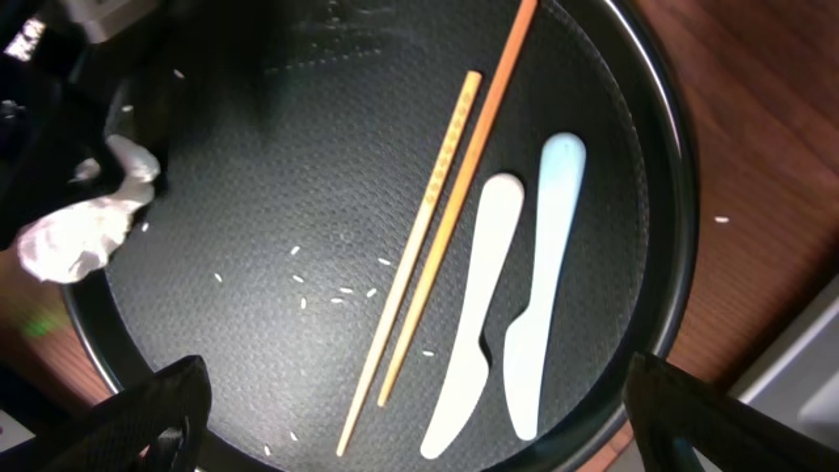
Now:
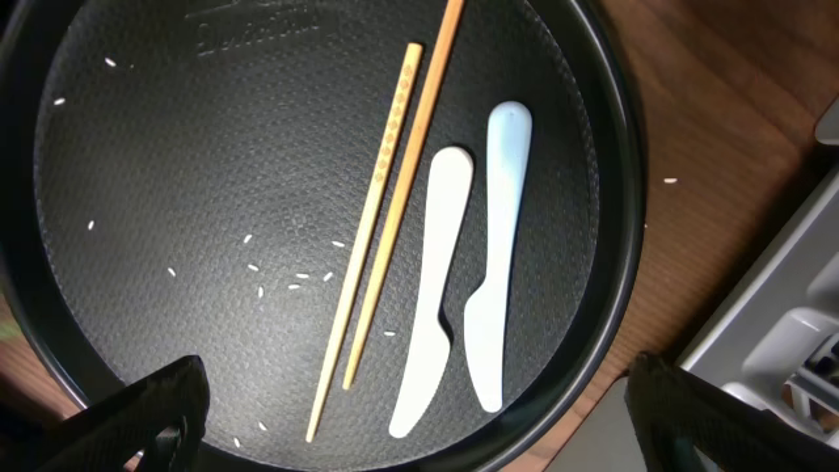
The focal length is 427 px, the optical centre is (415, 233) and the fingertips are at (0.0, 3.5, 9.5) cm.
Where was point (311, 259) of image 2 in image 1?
[355, 274]
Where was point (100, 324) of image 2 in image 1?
[144, 323]
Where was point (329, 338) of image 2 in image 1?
[368, 354]
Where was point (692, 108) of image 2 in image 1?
[747, 148]
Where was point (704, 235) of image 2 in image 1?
[754, 276]
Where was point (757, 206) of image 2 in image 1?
[811, 251]
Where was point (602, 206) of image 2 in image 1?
[651, 240]
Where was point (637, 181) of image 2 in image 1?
[691, 213]
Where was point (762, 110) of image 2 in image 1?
[821, 156]
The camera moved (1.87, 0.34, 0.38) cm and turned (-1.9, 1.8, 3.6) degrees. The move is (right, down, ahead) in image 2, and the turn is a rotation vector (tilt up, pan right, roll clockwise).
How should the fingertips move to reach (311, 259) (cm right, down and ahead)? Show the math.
In image 1: (355, 274)
Lens distortion: small
With the camera's turn undone = (355, 274) rotated by (1.9, -1.8, -3.6) degrees = (344, 264)
Parallax in x = 344 − 311 = 33 px
Pixels from centre = 344 − 415 = -71 px
Depth = (focal length × move right − pixels from centre × move ahead) ÷ parallax = (427 × 1.87 − (-71) × 0.38) ÷ 33 = (798.49 − (-26.98)) ÷ 33 = 825.47 ÷ 33 = 25.0 cm
Right of the camera = (x − centre x) × depth ÷ focal length = (311 − 415) × 25.0 ÷ 427 = -6.1 cm
Down from the camera = (y − centre y) × depth ÷ focal length = (259 − 233) × 25.0 ÷ 427 = 1.5 cm
Offset = (right, down, depth) − fingertips = (-6.1, 1.5, 25.0) − (0.0, 3.5, 9.5) = (-6.1, -2.0, 15.5) cm
Between the fingers? no
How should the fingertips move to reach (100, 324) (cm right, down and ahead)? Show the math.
In image 1: (144, 323)
Lens distortion: small
With the camera's turn undone = (144, 323) rotated by (1.9, -1.8, -3.6) degrees = (133, 327)
Parallax in x = 133 − 100 = 33 px
Pixels from centre = 133 − 415 = -282 px
Depth = (focal length × move right − pixels from centre × move ahead) ÷ parallax = (427 × 1.87 − (-282) × 0.38) ÷ 33 = (798.49 − (-107.16)) ÷ 33 = 905.65 ÷ 33 = 27.4 cm
Right of the camera ≈ -20.5 cm
Down from the camera ≈ 5.9 cm
Offset = (right, down, depth) − fingertips = (-20.5, 5.9, 27.4) − (0.0, 3.5, 9.5) = (-20.5, 2.4, 17.9) cm
Between the fingers? no
